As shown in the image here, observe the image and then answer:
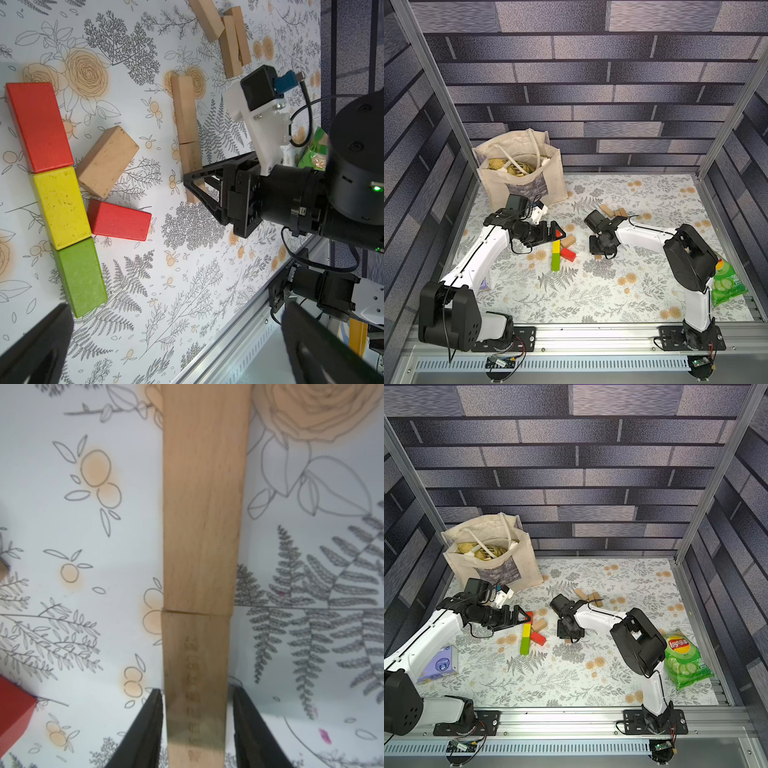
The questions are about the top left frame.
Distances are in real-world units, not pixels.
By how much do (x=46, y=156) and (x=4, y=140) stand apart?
39mm

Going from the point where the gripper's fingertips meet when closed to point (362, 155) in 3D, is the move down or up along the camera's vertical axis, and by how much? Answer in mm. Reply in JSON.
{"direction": "up", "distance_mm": 70}

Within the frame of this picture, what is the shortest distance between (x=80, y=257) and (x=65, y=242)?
18 mm

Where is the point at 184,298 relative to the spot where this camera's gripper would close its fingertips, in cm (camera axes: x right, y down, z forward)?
(-0.4, 9.3, 21.4)

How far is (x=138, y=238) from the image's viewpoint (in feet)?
0.711

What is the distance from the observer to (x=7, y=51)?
0.507 feet

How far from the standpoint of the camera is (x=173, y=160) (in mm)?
279

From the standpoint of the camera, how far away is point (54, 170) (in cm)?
15.9

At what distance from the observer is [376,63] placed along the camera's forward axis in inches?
23.40

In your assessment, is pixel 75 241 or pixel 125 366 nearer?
pixel 75 241

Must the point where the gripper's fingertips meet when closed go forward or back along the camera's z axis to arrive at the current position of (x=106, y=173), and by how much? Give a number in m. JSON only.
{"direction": "forward", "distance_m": 0.093}

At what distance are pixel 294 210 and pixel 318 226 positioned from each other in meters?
0.024

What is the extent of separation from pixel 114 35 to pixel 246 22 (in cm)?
25.3

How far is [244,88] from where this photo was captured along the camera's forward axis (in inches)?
7.93

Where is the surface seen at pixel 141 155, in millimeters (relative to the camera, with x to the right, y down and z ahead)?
(-59, -39, 245)

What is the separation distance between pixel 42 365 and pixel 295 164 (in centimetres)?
56.3

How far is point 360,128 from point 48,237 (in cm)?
25.2

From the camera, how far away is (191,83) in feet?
0.887

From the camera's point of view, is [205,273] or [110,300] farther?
[205,273]

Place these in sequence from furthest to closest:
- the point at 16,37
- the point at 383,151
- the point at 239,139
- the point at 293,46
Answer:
the point at 293,46 → the point at 239,139 → the point at 16,37 → the point at 383,151

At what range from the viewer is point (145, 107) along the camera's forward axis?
0.244 m

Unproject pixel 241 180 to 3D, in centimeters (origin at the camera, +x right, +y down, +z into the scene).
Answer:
(4.7, -1.1, 21.6)

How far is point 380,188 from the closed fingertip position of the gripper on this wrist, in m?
0.133

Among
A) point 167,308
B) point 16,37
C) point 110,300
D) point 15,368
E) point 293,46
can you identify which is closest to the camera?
point 15,368

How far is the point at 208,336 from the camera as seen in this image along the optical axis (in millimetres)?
353

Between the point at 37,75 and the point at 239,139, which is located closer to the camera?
the point at 37,75

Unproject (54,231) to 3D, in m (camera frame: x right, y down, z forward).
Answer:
(-0.109, 0.029, 0.162)
